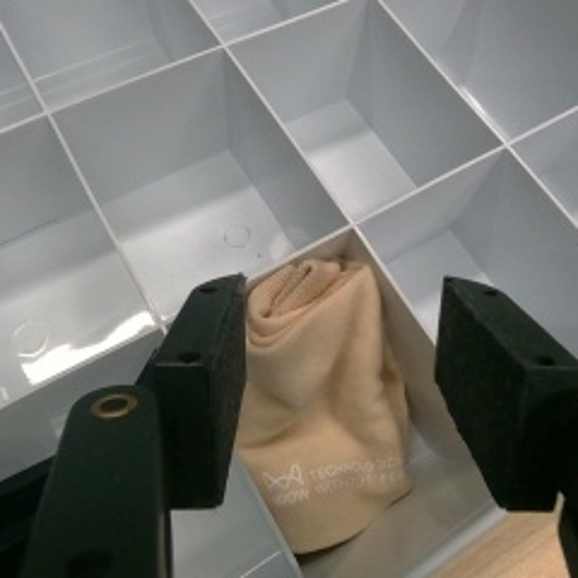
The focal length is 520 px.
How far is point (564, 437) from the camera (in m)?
0.072
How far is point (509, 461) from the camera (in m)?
0.075
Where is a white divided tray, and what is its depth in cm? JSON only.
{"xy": [239, 114], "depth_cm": 19.2}
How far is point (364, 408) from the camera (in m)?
0.156
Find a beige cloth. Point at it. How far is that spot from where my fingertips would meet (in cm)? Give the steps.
Where the fingertips would meet: at (338, 324), depth ≈ 11.4 cm
Beige cloth: at (323, 410), depth ≈ 15.8 cm
Forward = object depth − fingertip depth = 15.8 − 11.4 = 4.4 cm
Right of the fingertips ≈ -0.1 cm
Down from the fingertips ≈ 2.9 cm
Distance = √(forward² + right² + down²) = √(4.4² + (-0.1)² + 2.9²) = 5.3 cm
